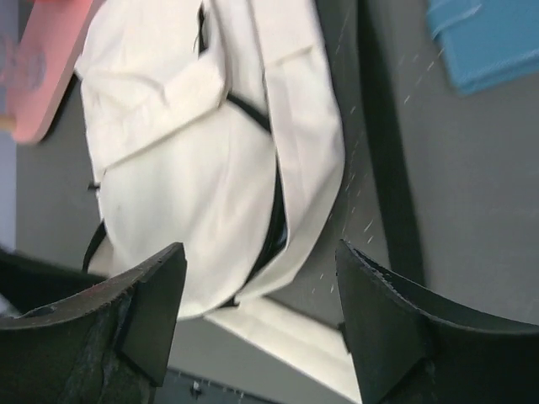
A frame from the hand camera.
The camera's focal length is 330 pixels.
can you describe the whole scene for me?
a white fabric item with black trim and a long strap, which looks like a bag, lies on a dark grey surface. there's something pink at the top left and a folded-looking blue item at the top right. two dark gripper fingers reach in from the bottom of the view.

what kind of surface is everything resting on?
it's all on a plain dark grey surface.

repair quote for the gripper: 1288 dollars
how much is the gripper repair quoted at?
the repair is quoted at 1288 dollars.

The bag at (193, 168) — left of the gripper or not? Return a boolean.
true

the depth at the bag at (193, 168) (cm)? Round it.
28 cm

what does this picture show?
it shows a gripper's view of a white, bag-like fabric item with black edging on a grey surface, with pink and blue items near the corners.

